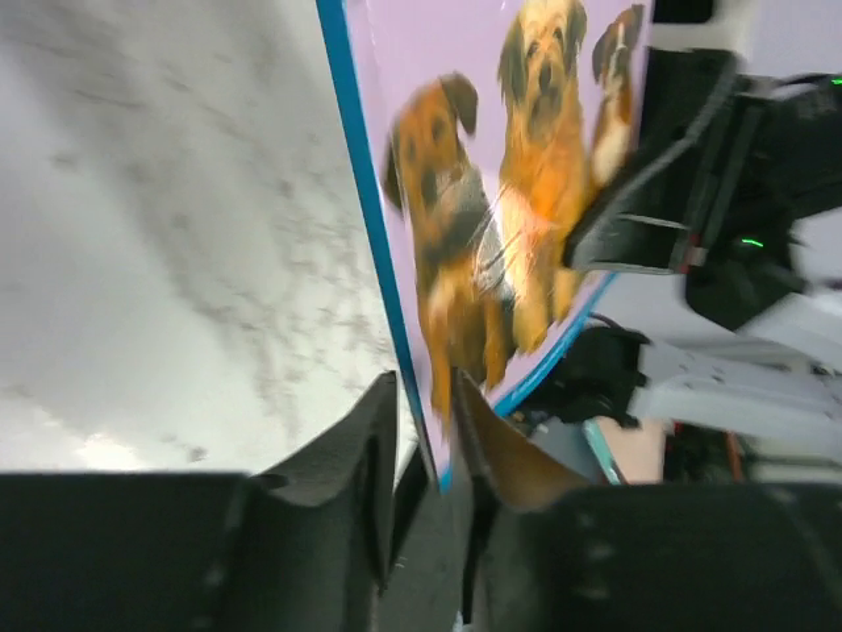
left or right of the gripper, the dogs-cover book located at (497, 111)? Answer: right
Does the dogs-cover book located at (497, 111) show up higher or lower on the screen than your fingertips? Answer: higher
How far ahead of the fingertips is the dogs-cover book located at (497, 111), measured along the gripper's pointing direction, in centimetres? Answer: 5.6cm
